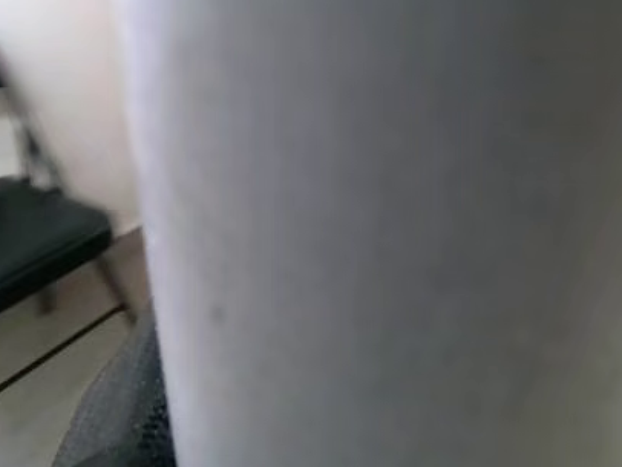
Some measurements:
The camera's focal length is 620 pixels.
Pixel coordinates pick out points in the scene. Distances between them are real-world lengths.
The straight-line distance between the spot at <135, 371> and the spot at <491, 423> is 4 cm.
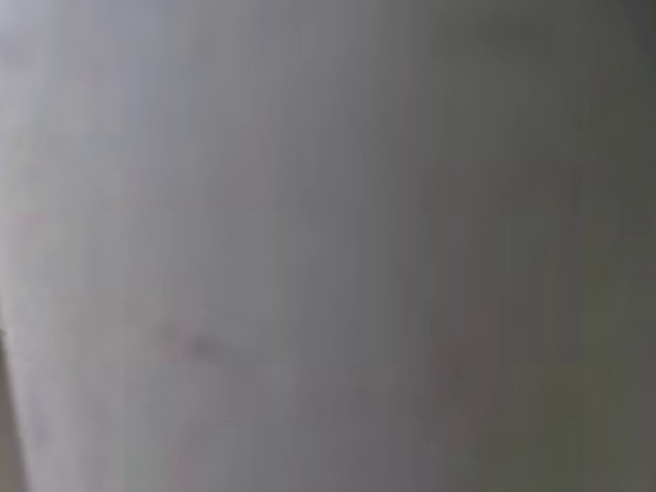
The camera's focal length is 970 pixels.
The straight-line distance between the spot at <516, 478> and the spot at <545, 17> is 2 cm.
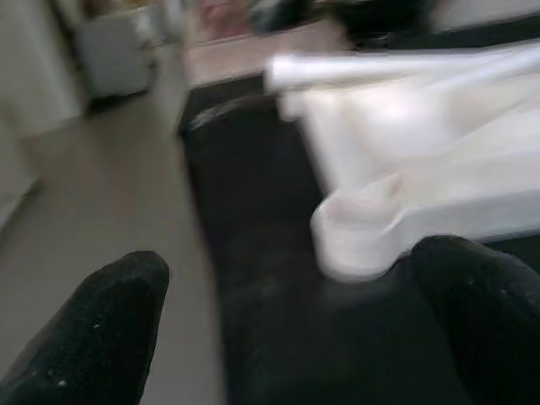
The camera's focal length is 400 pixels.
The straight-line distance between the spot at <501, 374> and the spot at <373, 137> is 37 cm.
